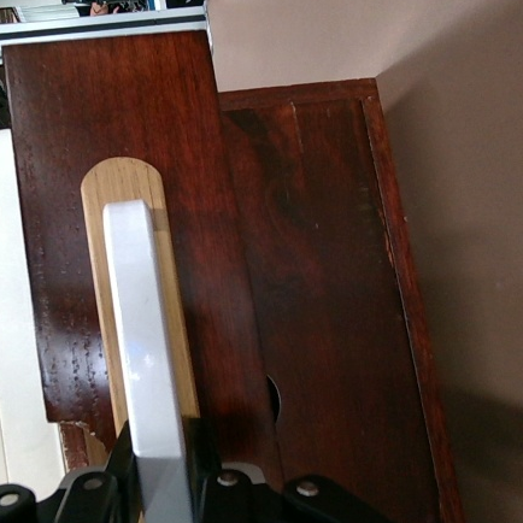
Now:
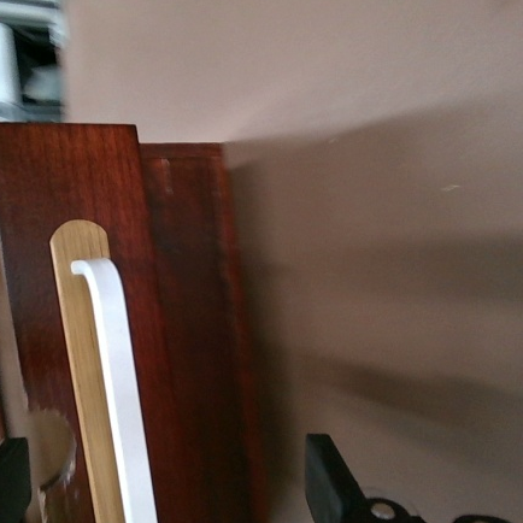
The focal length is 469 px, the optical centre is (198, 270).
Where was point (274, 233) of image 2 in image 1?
[465, 176]
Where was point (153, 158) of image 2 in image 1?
[279, 105]
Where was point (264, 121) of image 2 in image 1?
[436, 0]
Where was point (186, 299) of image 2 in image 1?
[332, 295]
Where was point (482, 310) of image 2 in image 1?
out of view
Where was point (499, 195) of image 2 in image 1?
out of view
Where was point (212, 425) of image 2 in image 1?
[381, 485]
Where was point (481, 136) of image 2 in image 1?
out of view
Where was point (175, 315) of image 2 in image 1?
[316, 317]
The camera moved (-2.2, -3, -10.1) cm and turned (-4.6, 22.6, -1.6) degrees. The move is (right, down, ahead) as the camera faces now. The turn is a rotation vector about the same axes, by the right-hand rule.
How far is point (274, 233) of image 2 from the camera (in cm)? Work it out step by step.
Match in image 1: (465, 176)
Lens distortion: small
Without the rotation = (465, 176) rotated by (4.6, -22.6, 1.6) degrees = (261, 155)
Parallax in y = 155 − 233 = -78 px
Pixels from centre = 155 − 270 = -115 px
Depth = (focal length × move down − pixels from centre × move ahead) ÷ parallax = (469 × (-3) − (-115) × (-10.1)) ÷ (-78) = (-1407 − 1161.5) ÷ (-78) = -2568.5 ÷ (-78) = 32.9 cm
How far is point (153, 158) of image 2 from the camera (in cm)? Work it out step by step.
Match in image 1: (279, 105)
Lens distortion: small
Without the rotation = (279, 105) rotated by (4.6, -22.6, 1.6) degrees = (96, 59)
Parallax in y = 59 − 158 = -99 px
Pixels from centre = 59 − 270 = -211 px
Depth = (focal length × move down − pixels from centre × move ahead) ÷ parallax = (469 × (-3) − (-211) × (-10.1)) ÷ (-99) = (-1407 − 2131.1) ÷ (-99) = -3538.1 ÷ (-99) = 35.7 cm
